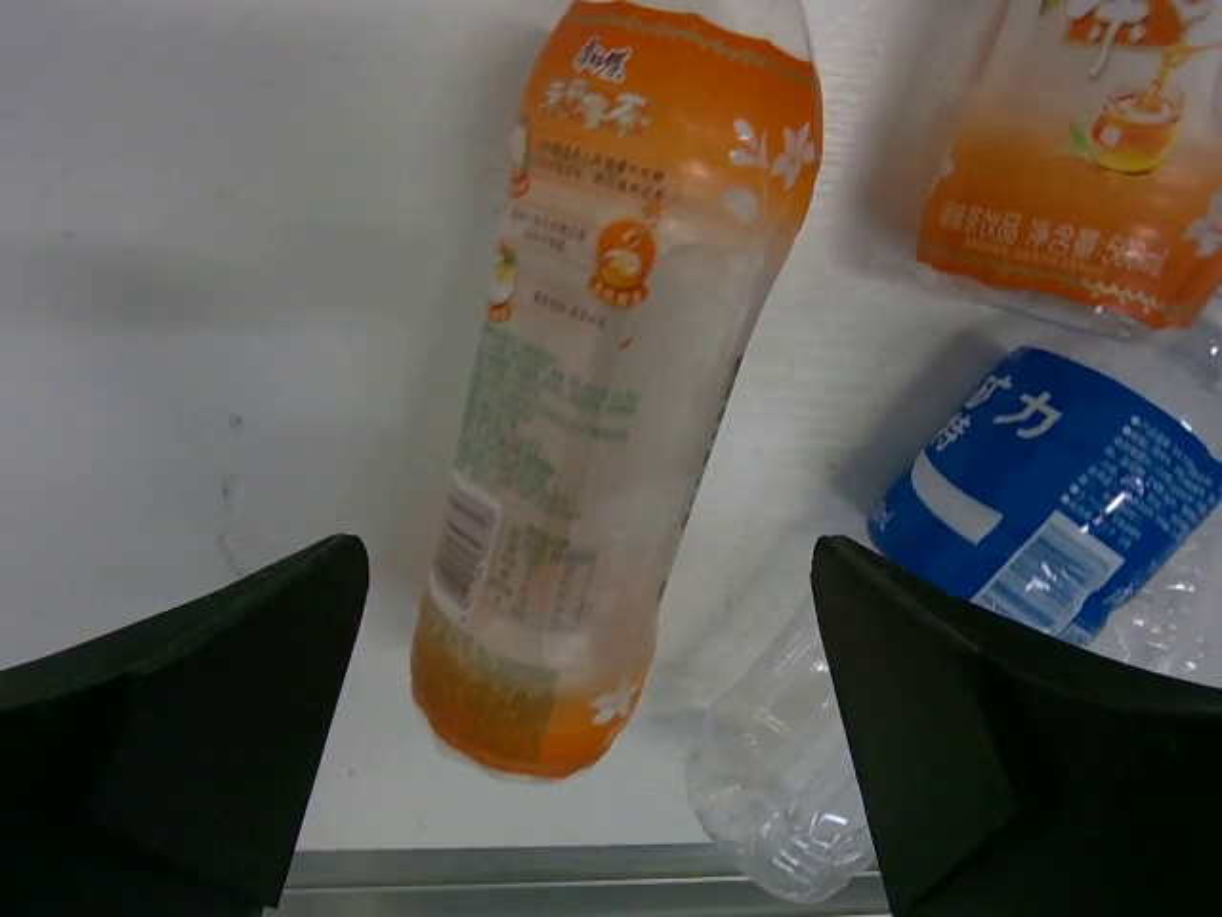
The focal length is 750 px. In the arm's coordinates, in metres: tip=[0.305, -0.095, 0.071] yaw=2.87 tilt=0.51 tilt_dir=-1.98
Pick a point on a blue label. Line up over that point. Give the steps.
Blue label: pixel (1054, 495)
Where the gripper would land: (584, 523)
Error right in the picture ≈ 0.111 m
Error up in the picture ≈ -0.001 m
Picture right, in the arm's axes = (cos(yaw), sin(yaw)) = (cos(2.87), sin(2.87)) = (-0.963, 0.268)
Picture up, in the arm's axes = (-sin(yaw), cos(yaw)) = (-0.268, -0.963)
Move = error right * picture right + error up * picture up = 0.111 * (-0.963, 0.268) + (-0.001) * (-0.268, -0.963) = (-0.107, 0.031) m
New position = tip + move = (0.305, -0.095) + (-0.107, 0.031) = (0.198, -0.064) m
Length of the move = sqrt((-0.107)^2 + 0.031^2) = 0.111 m
Already lined up (within 0.02 m)? 0.111 >= 0.02, so no
